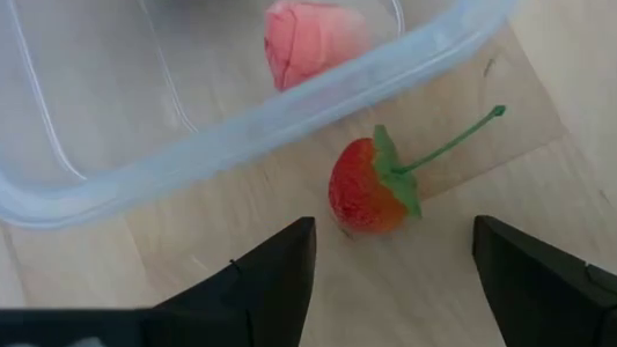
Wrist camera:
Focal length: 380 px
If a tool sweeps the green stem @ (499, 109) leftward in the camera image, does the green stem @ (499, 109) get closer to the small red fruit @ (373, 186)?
yes

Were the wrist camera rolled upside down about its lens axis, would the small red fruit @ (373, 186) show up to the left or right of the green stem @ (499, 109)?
right

